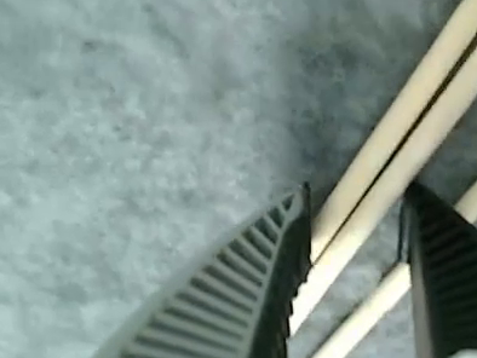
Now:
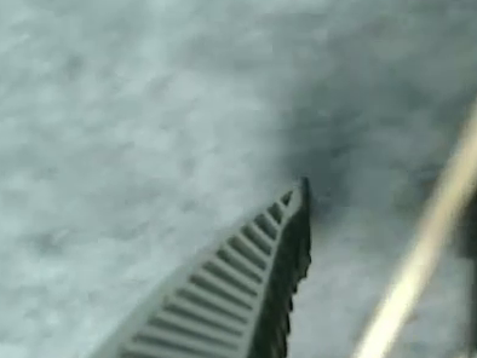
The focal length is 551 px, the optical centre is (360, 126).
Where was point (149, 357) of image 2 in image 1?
on the gripper
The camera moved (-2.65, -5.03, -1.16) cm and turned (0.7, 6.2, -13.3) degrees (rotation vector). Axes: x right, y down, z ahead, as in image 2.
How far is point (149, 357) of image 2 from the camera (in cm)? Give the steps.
Match in image 1: it moves with the camera, so can't triangulate
Depth: about 8.1 cm
